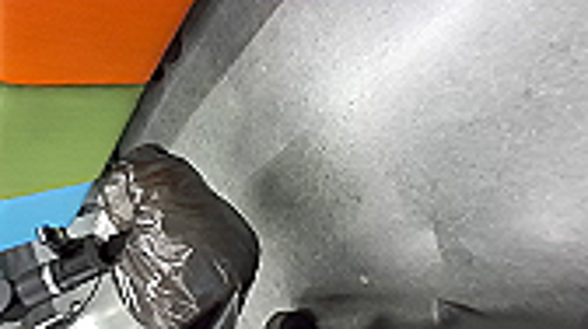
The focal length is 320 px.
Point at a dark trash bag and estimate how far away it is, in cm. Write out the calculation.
Position in the image: (183, 271)
Edges: (128, 245), (245, 226)
Span in pixels = √((245 − 128)² + (245 − 226)²) = 119 px
True span ≈ 18.6 cm
Distance from the camera = focal length × true span ÷ span in pixels = 320 × 18.6 ÷ 119 = 50.0 cm
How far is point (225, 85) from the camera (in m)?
0.810
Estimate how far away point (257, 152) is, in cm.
78.2
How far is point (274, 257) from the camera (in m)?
0.810
